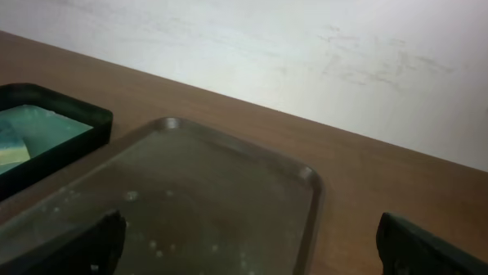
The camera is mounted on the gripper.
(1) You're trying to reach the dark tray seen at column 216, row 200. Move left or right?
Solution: Left
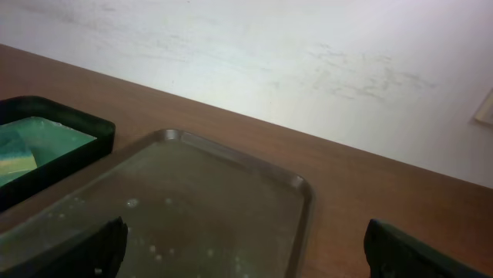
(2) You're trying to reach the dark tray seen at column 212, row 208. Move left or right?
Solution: Left
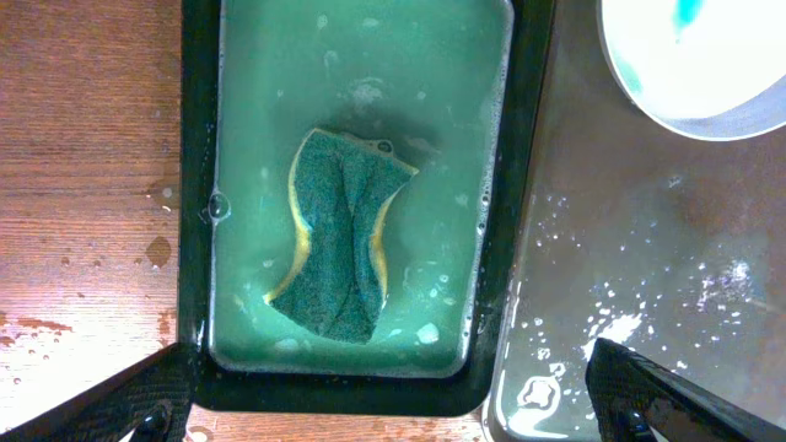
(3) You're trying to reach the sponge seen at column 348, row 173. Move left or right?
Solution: Left
